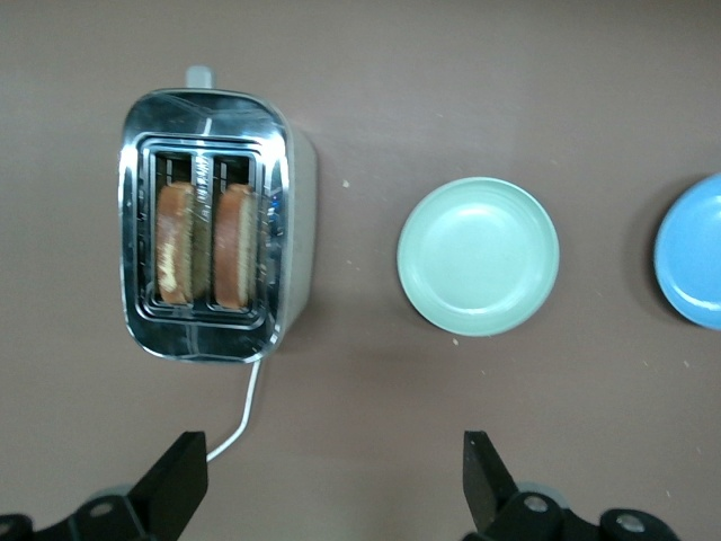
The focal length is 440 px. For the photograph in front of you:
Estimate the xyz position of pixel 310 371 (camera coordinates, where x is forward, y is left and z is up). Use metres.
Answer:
(0.598, 0.074, -0.131)

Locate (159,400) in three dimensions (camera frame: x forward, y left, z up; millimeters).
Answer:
(612, 289, -176)

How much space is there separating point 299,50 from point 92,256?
1.253ft

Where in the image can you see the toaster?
(215, 225)

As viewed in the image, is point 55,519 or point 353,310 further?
point 55,519

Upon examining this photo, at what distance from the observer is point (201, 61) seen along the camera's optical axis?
53.8 cm

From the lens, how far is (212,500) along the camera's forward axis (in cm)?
63.5

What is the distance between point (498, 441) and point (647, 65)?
0.517 metres

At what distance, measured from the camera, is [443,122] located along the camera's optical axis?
0.542 metres

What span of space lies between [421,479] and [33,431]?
0.564m

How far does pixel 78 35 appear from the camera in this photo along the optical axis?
0.537 meters

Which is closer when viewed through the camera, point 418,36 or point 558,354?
point 418,36

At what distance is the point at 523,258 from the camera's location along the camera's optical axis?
21.85 inches

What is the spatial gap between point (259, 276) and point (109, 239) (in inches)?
12.23

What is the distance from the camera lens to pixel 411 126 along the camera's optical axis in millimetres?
544

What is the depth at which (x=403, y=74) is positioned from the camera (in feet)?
1.753

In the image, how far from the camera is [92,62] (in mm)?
541

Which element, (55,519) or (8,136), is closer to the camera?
(8,136)
